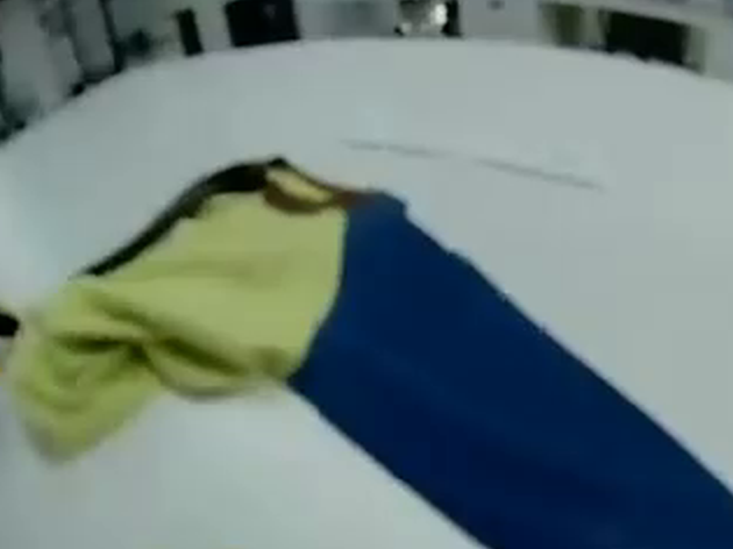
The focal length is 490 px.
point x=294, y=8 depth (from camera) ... 250 centimeters
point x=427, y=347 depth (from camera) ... 28 centimeters
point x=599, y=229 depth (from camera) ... 36 centimeters
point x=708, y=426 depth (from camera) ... 20 centimeters
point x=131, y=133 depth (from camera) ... 82 centimeters
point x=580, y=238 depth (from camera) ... 35 centimeters
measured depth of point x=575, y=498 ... 19 centimeters
